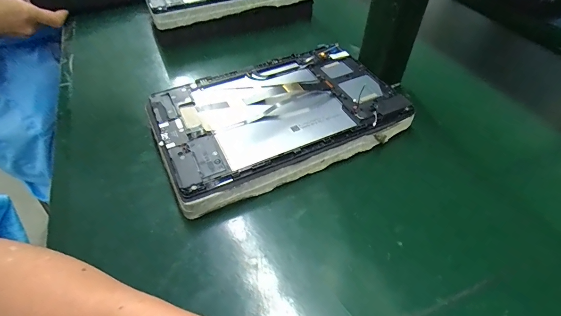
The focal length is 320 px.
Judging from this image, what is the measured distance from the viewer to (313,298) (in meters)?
0.229

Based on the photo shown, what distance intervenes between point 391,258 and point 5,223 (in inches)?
10.64

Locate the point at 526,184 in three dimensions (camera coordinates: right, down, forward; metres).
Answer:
(0.242, 0.026, 0.318)

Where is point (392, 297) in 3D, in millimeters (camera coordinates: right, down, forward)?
(79, 99, 228)

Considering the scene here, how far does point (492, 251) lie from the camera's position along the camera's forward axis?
25.2 centimetres

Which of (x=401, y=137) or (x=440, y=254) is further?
(x=401, y=137)

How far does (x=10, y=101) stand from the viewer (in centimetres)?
59.3

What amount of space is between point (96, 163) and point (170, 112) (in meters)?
0.087

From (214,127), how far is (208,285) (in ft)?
0.480

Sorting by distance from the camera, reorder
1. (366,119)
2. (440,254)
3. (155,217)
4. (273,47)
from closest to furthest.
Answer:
(440,254) < (155,217) < (366,119) < (273,47)

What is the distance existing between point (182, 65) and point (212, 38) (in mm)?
63

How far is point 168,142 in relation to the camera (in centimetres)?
29.9

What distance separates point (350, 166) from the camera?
0.316 m

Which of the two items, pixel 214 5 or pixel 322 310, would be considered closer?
pixel 322 310

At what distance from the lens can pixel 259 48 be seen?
1.755 ft

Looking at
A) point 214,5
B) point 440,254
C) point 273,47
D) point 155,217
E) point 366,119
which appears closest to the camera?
point 440,254

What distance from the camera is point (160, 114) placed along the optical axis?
32.9 cm

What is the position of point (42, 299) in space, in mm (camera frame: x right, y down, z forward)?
(-118, 70, 159)

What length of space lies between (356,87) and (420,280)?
8.06 inches

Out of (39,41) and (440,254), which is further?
(39,41)

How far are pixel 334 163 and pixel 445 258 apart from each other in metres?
0.122

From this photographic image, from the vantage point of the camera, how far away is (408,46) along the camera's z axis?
1.178ft

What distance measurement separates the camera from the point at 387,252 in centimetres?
25.1
